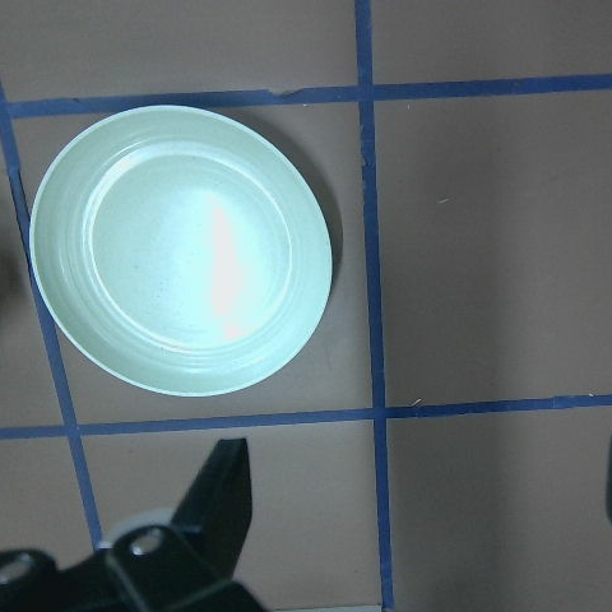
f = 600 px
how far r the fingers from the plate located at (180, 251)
31.1 cm
